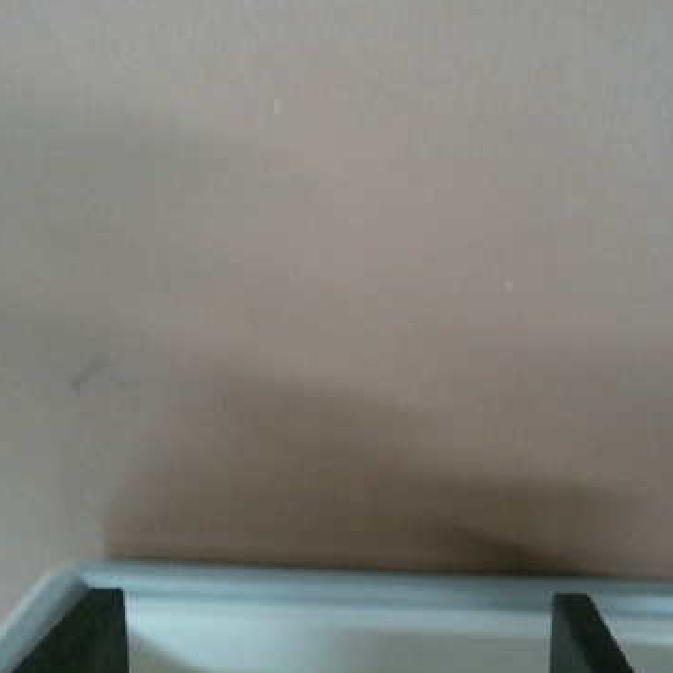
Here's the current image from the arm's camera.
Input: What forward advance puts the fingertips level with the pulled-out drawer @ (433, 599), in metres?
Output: approximately 0.103 metres
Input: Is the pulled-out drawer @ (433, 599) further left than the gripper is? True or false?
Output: false
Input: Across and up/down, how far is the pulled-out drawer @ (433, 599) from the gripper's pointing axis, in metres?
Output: right by 0.028 metres; down by 0.036 metres
